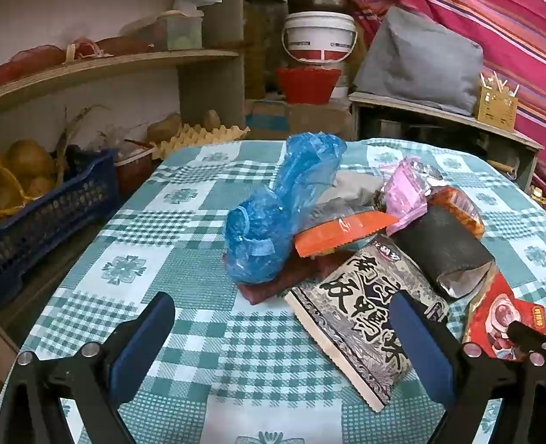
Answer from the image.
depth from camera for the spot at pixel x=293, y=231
Around 18.4 cm.
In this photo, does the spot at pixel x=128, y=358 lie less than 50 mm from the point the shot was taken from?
No.
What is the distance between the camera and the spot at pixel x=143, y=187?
Around 39.1 cm.
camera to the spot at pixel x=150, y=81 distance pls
Around 72.4 cm.
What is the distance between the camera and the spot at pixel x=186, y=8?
Around 62.8 cm.
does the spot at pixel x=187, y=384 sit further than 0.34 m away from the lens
No.
